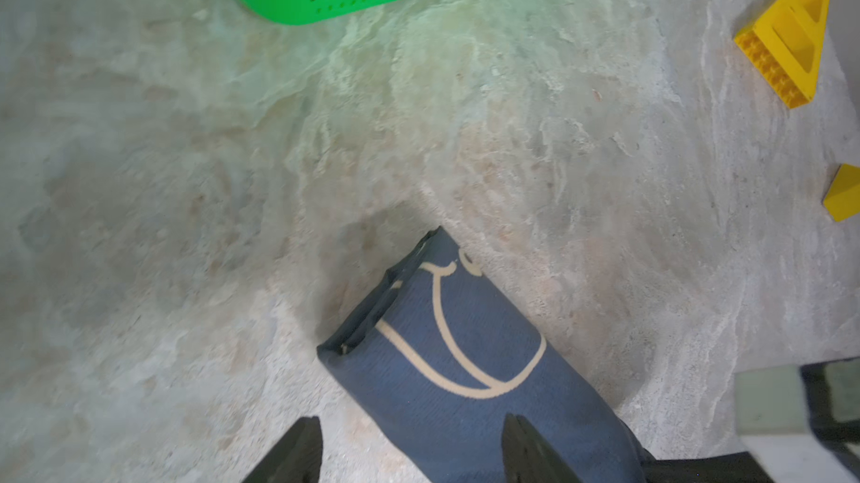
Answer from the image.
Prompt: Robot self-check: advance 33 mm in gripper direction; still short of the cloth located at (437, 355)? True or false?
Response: true

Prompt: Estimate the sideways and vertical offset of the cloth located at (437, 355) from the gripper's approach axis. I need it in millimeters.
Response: 9 mm to the right / 35 mm down

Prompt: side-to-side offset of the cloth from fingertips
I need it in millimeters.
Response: 9 mm to the right

